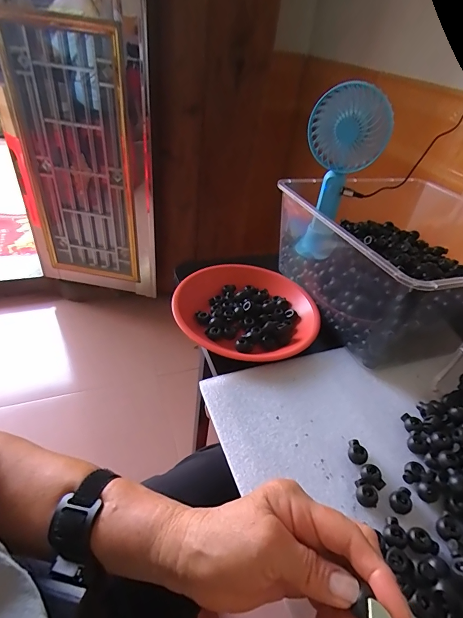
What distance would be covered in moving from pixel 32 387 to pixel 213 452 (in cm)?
147.6

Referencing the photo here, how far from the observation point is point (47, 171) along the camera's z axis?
46.08 inches

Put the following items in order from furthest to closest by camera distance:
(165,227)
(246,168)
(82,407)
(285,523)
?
1. (82,407)
2. (165,227)
3. (246,168)
4. (285,523)

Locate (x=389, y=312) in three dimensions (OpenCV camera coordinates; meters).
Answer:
(0.189, 0.005, 0.417)

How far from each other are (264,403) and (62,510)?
0.203 metres

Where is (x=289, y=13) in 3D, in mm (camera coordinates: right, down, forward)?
(176, -903, 1064)

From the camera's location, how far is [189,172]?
52.12 inches

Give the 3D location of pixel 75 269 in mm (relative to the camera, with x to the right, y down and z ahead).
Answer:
(-628, -160, 1404)

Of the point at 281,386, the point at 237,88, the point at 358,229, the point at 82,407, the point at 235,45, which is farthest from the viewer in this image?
the point at 82,407

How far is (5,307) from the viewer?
1485 millimetres

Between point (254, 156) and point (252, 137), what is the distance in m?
0.078

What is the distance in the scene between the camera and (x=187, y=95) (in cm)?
107.9

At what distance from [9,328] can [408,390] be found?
1637mm

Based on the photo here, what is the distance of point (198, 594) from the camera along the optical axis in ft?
0.744

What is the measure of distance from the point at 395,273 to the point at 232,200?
48.50 inches

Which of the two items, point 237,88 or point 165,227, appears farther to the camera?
point 165,227

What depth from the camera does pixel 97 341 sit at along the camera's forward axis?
5.453 feet

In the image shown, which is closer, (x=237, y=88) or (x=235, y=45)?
(x=235, y=45)

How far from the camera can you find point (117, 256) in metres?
1.388

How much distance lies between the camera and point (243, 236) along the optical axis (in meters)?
1.648

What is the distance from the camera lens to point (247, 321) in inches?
18.26

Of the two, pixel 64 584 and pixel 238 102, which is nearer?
pixel 64 584

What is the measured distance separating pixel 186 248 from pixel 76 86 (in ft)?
2.400
